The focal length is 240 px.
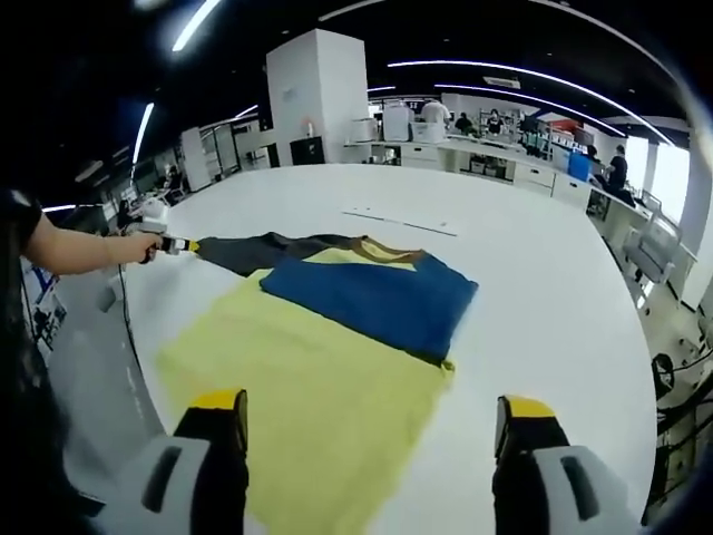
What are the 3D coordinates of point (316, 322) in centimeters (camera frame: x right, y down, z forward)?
(-6.4, 4.7, 29.4)

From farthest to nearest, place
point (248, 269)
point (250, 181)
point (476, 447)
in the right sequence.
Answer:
1. point (250, 181)
2. point (248, 269)
3. point (476, 447)

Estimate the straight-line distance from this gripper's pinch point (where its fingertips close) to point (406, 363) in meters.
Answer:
0.117

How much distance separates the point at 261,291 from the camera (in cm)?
34.9

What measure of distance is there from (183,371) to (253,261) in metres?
0.254

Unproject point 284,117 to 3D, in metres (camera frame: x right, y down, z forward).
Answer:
(-1.089, -2.207, 2.379)

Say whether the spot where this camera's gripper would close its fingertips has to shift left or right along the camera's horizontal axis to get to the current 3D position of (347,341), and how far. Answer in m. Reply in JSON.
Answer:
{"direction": "left", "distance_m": 0.035}

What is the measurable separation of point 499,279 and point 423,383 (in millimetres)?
226

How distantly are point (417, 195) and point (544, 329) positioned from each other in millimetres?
523

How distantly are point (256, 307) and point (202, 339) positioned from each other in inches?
3.96

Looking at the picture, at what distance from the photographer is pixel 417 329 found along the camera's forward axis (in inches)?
10.59

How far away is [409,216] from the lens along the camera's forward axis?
1.746ft

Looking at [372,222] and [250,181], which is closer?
[372,222]

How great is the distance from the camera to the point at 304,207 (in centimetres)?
63.4

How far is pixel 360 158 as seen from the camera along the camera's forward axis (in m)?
2.866

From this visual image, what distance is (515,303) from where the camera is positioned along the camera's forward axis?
0.293 m

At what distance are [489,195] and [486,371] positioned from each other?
2.122ft

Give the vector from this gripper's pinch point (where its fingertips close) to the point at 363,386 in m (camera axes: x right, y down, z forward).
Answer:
(-0.015, 0.046, 0.095)

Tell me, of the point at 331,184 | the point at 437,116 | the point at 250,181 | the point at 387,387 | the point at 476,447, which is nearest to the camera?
the point at 476,447

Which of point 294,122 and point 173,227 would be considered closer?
point 173,227

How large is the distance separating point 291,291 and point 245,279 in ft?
0.373

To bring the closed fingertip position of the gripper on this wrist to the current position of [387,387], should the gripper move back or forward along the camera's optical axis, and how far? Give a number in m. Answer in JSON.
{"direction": "forward", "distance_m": 0.091}

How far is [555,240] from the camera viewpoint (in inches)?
16.99

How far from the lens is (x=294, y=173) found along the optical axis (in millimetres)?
1103

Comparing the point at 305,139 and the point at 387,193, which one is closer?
the point at 387,193

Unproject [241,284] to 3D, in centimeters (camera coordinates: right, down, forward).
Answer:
(-21.8, -0.1, 36.5)

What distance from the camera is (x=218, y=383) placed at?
223 mm
